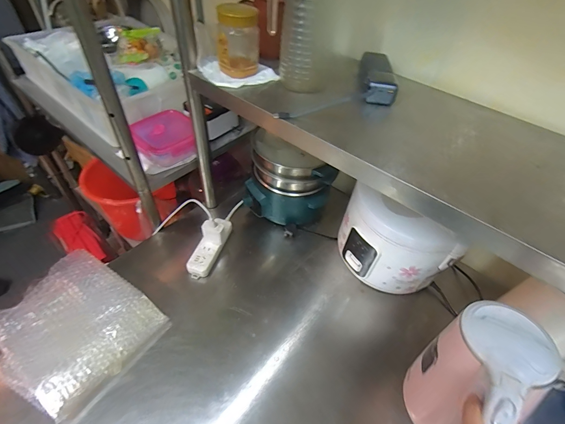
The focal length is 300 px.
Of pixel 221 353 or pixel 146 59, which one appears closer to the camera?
pixel 221 353

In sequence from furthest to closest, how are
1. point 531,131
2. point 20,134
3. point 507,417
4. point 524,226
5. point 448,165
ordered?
point 20,134 > point 531,131 > point 448,165 > point 524,226 > point 507,417

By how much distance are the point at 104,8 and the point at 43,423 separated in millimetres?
1615

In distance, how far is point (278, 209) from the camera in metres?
0.820

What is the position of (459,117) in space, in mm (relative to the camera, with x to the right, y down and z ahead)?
(312, -166, 520)

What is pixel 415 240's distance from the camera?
1.838ft

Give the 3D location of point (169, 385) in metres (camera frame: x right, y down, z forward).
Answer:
(-0.216, 0.332, 0.587)

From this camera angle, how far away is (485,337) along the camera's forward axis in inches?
15.71

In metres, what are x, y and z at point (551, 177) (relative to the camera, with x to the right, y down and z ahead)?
(0.399, -0.051, 0.436)

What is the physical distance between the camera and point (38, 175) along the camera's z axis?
189.3 cm

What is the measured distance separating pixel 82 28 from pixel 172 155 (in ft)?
1.082

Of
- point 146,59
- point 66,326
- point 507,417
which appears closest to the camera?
point 507,417

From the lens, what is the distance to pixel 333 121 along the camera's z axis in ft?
1.669

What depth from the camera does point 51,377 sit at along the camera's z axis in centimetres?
53.7

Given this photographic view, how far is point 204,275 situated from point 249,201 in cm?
22.8

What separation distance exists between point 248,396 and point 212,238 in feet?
1.166

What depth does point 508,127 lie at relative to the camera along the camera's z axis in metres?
0.518

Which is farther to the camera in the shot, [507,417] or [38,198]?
[38,198]

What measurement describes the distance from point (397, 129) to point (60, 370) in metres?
0.727

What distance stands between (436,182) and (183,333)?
0.586 m

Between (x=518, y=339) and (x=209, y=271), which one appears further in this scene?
(x=209, y=271)

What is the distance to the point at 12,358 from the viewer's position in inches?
22.55

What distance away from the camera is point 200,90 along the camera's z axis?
0.644 meters
